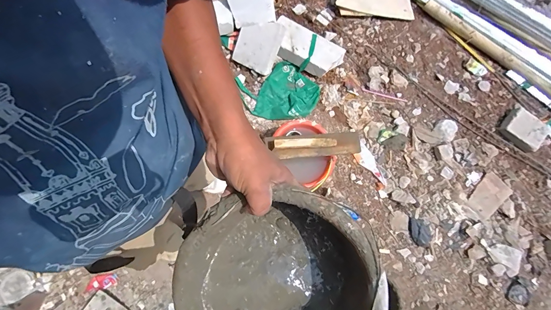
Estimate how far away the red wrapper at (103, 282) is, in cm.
120.2
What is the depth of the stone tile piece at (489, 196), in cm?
141.7
